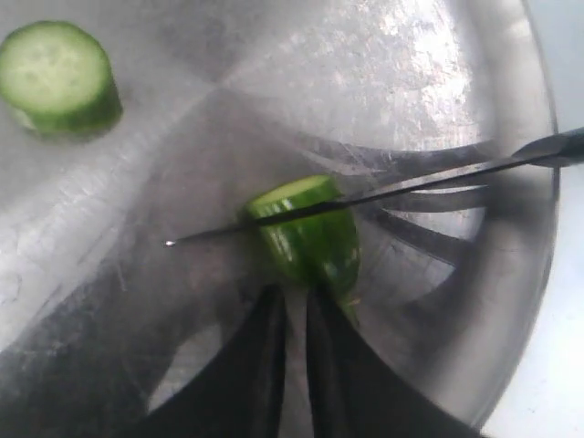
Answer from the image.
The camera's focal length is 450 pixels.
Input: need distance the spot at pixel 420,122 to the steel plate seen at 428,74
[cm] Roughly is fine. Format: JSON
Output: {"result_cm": 2}
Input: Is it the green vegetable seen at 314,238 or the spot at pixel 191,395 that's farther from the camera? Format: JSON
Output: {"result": "green vegetable seen at 314,238"}
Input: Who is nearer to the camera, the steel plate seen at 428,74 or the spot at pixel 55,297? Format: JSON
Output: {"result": "spot at pixel 55,297"}
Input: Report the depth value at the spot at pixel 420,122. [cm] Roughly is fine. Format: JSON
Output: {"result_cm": 16}
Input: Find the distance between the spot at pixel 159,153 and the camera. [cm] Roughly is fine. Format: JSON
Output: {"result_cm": 12}
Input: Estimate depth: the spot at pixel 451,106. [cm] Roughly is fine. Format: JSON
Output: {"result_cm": 17}
